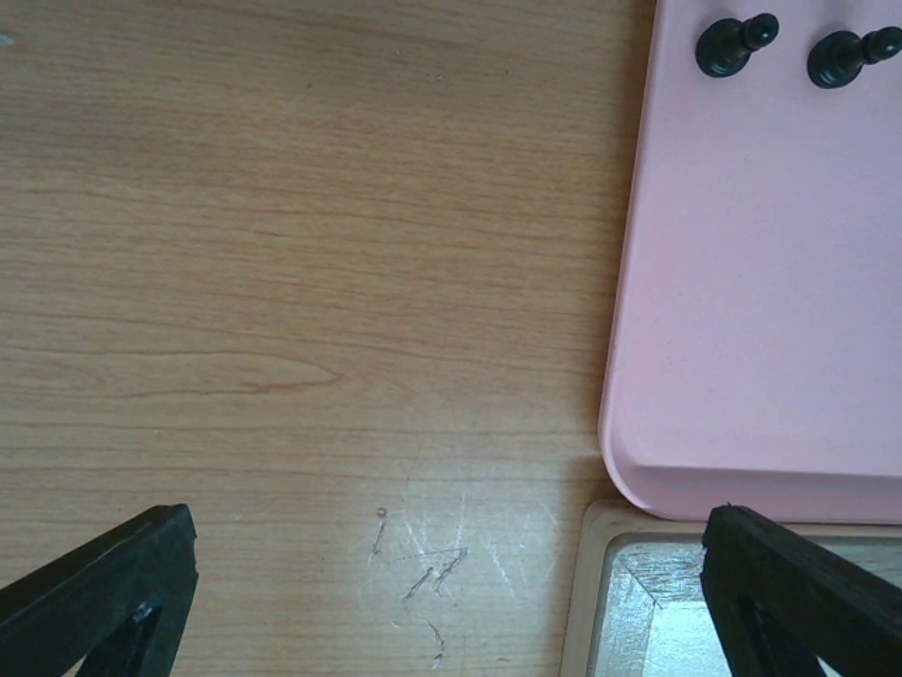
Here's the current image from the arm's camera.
the black pawn located at (725, 48) in-plane fingertip correction - 7.9 cm to the right; 8.2 cm up
the black pawn located at (725, 48) approach-axis distance ahead of gripper - 10.7 cm
lateral correction for the pink tray located at (753, 387) - 10.6 cm to the right
sensor-to-pink tray located at (753, 387) distance - 19.1 cm
